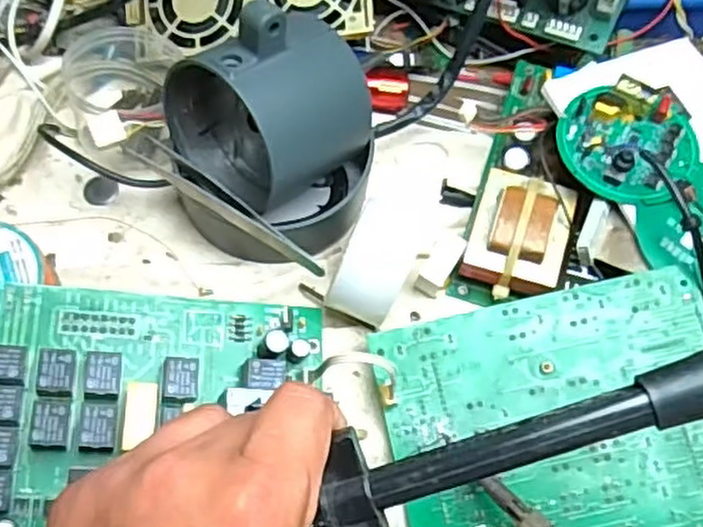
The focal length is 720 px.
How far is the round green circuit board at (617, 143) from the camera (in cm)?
37.0
